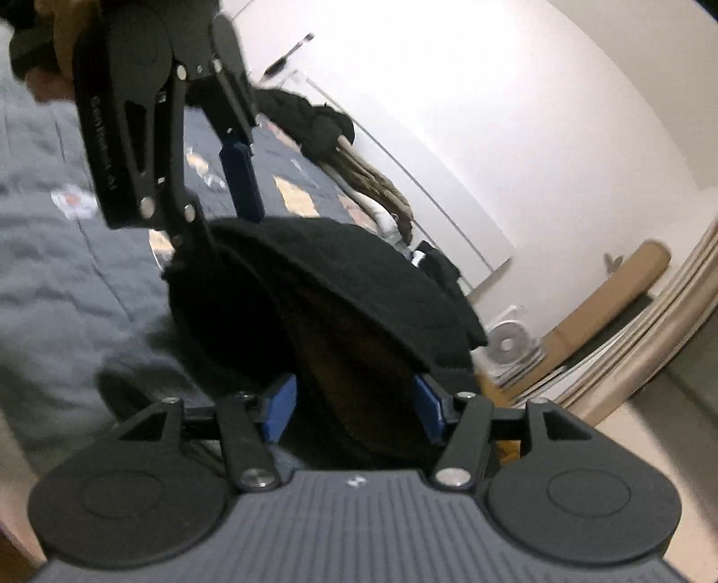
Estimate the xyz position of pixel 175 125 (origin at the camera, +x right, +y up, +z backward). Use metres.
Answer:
(-0.068, 0.066, -0.098)

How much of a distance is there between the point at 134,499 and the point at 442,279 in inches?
29.93

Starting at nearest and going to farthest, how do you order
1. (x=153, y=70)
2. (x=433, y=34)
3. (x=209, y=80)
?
(x=153, y=70) < (x=209, y=80) < (x=433, y=34)

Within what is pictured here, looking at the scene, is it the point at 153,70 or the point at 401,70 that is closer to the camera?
the point at 153,70

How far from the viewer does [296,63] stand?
6.075ft

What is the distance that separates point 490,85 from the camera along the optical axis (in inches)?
63.48

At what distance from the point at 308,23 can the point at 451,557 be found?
2698 millimetres

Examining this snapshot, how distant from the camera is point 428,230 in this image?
1883mm

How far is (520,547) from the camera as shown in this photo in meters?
0.04

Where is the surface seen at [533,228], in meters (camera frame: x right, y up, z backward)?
(1.038, 0.436, -1.740)

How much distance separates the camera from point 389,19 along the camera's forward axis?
1639 millimetres

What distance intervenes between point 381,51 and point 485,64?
0.67m

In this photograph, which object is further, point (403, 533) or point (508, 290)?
point (508, 290)

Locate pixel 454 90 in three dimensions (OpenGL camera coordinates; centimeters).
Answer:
(59.1, 128.9, -167.6)

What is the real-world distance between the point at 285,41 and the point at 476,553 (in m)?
2.68

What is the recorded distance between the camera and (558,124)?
156.2 centimetres

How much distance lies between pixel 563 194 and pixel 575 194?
0.08 m

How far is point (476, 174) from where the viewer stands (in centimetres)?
176.7

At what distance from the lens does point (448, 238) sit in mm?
1867

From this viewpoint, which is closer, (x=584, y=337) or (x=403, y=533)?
(x=403, y=533)

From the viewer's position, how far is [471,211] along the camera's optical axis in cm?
181.0

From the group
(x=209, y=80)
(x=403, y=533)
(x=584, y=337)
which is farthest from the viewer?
(x=584, y=337)

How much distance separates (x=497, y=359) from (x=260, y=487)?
169.8 centimetres
